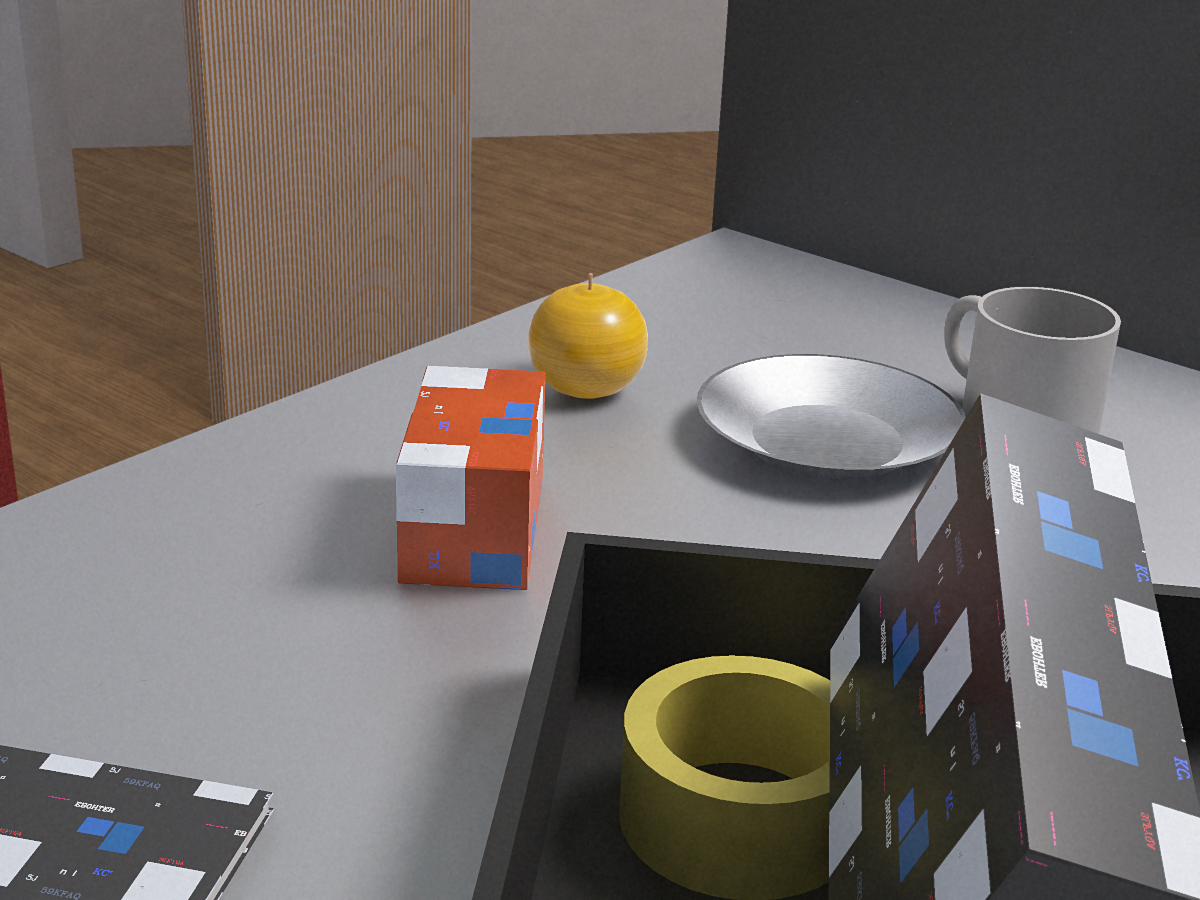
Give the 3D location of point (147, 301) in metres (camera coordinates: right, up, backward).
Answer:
(-0.849, 0.279, -3.185)

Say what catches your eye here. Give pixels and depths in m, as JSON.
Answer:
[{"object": "box", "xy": [471, 478], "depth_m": 0.854}, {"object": "mug", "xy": [1037, 360], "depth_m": 1.012}]

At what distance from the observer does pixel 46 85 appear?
3176mm

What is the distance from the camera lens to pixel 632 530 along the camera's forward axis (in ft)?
3.096

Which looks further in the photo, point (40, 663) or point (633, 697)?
point (40, 663)

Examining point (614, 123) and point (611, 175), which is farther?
point (614, 123)

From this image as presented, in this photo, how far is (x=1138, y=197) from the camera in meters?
1.163

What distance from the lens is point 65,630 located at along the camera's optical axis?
0.833 metres

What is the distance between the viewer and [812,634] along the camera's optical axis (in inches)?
30.97

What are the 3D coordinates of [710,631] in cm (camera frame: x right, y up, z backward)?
(5.2, -8.5, -79.2)

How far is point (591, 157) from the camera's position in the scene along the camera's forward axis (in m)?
4.109

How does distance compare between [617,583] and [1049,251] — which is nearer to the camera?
[617,583]

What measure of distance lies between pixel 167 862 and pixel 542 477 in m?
0.374

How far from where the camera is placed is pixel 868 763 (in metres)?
0.626

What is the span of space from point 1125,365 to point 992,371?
0.632 ft

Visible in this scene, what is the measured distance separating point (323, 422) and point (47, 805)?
39.1cm

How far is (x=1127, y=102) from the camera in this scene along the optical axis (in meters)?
1.146

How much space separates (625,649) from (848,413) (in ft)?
1.106
